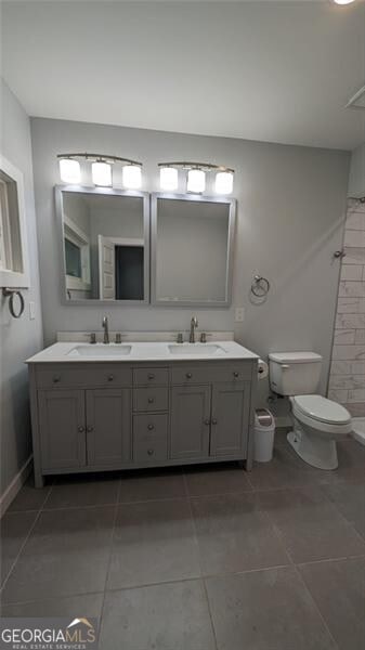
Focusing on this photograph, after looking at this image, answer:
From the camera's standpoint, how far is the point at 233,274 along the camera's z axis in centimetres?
218

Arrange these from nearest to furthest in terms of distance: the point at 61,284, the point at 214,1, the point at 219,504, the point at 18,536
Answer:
the point at 214,1 < the point at 18,536 < the point at 219,504 < the point at 61,284

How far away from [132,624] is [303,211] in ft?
8.87

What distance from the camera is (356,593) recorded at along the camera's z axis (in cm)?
113

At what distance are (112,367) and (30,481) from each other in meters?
0.95

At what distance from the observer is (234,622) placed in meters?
1.02

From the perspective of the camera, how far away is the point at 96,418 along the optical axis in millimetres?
1654

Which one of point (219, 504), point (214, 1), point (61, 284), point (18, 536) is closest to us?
point (214, 1)

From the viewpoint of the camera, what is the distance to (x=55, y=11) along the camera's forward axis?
113cm

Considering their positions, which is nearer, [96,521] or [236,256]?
[96,521]

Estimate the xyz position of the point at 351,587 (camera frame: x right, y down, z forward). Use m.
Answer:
(0.74, 1.15, 1.15)

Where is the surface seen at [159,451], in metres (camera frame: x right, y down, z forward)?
(-0.15, 0.84, 1.74)

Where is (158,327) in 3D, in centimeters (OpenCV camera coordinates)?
(-20, 2, 217)

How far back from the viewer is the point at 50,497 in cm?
160

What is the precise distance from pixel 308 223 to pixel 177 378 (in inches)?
67.5

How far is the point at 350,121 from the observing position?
5.93 feet

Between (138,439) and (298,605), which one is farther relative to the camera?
(138,439)

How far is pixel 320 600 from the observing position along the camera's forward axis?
3.60ft

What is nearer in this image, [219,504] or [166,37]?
[166,37]

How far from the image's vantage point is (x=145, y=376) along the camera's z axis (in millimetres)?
1664

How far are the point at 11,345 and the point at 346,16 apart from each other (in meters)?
2.31

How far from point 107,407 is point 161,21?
6.45ft

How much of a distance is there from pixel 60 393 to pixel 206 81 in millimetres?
2000
